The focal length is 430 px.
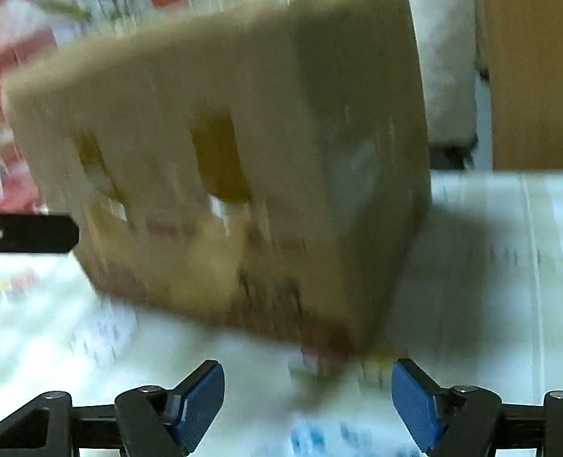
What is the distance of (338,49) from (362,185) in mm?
79

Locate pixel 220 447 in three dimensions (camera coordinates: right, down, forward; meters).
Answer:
(-0.038, 0.131, 0.238)

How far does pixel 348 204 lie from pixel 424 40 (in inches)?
23.25

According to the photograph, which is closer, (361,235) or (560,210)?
(361,235)

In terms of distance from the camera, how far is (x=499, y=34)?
48.0 cm

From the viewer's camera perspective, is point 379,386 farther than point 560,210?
No

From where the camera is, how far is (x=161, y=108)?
221 millimetres

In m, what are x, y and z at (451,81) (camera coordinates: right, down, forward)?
(0.295, -0.265, 0.705)

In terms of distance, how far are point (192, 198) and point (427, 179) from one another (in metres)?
0.231

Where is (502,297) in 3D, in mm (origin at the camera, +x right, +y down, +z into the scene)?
(156, 47, 280)

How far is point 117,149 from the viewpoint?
0.844 feet

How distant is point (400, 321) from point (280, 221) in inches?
4.84

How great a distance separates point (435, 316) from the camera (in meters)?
0.286

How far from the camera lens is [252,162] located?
0.214 metres

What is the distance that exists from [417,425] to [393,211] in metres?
0.218

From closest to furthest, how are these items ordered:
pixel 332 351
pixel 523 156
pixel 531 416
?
pixel 531 416 → pixel 332 351 → pixel 523 156

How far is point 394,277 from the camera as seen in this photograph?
1.042 ft

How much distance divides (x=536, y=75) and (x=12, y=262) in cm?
75.2

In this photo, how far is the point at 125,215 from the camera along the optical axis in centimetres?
29.6

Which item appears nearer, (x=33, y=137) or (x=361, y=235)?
(x=361, y=235)

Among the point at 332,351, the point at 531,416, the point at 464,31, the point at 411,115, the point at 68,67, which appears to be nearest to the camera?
the point at 531,416

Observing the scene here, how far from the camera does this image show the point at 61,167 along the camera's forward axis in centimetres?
30.4

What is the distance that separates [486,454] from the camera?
6.3cm
